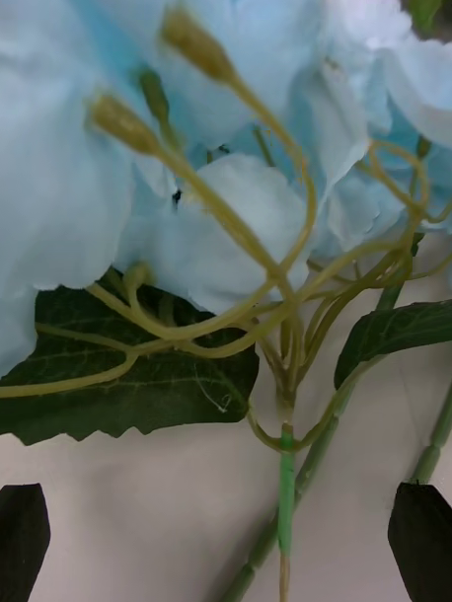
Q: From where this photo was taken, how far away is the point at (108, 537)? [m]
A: 0.134 meters.
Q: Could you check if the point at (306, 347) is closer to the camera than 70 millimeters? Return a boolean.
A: False
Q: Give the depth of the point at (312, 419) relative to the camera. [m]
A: 0.145 meters.
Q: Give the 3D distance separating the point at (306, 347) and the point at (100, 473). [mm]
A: 85 millimeters.
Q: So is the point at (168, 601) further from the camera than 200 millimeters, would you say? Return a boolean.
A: False
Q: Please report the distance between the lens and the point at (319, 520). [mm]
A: 147 millimeters.
